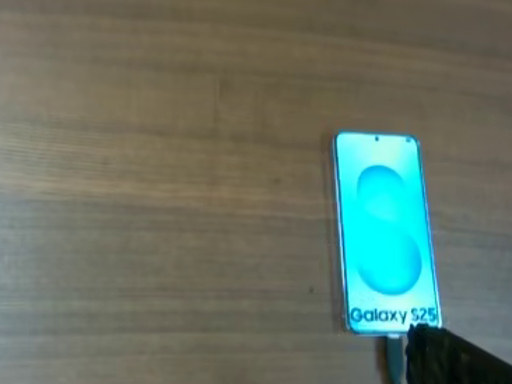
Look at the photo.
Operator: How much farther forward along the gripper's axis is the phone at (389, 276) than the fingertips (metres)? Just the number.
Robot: 0.19
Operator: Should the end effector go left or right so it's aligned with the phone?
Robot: right
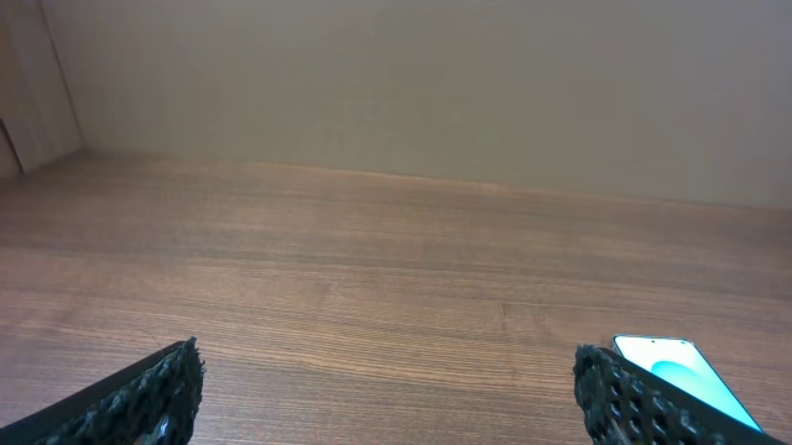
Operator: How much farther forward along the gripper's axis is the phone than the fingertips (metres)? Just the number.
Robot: 0.17
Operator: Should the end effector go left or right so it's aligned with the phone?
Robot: right
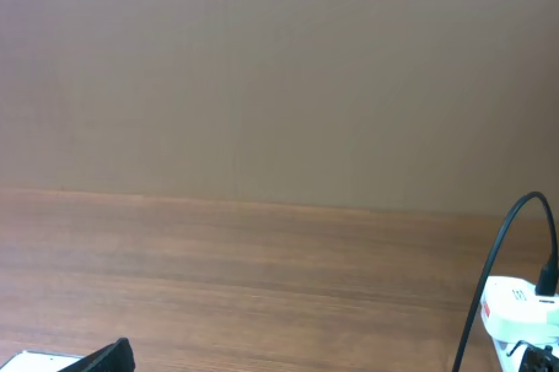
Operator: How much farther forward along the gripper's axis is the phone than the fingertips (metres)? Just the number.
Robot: 0.17
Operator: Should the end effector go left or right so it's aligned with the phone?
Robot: left
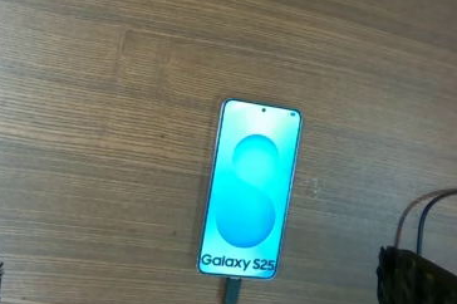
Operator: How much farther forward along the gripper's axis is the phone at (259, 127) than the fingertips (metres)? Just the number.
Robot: 0.23
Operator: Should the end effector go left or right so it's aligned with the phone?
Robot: right
